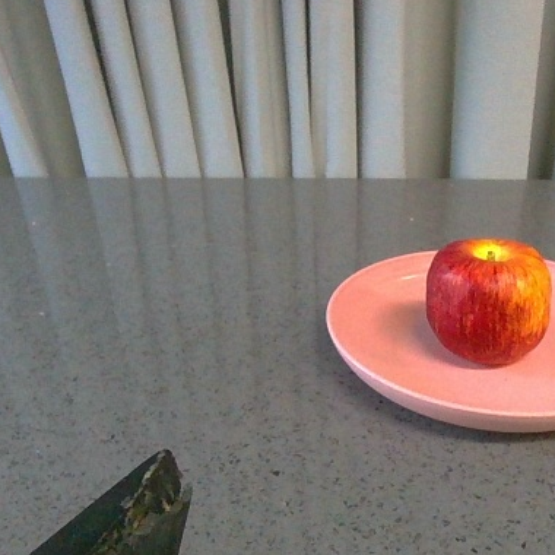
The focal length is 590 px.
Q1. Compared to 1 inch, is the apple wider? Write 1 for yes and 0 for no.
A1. 1

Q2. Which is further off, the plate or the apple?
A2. Of the two, the plate and the apple, the farther is the plate.

